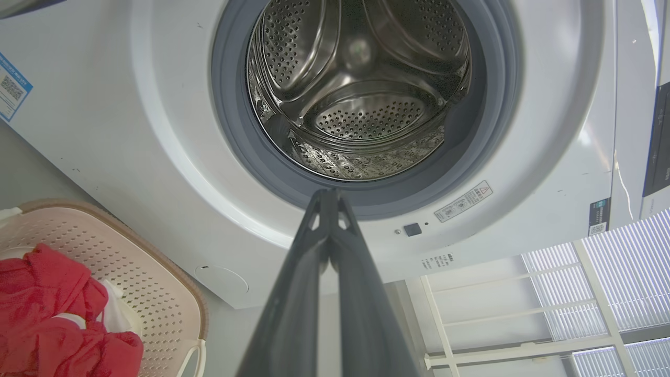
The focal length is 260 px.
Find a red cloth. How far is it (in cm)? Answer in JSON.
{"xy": [49, 288], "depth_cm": 30.2}
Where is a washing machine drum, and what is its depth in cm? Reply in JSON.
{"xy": [361, 72], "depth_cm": 63.2}
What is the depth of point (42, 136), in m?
0.356
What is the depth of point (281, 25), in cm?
59.7
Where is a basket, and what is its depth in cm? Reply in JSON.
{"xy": [66, 224], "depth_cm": 31.9}
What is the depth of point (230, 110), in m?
0.321
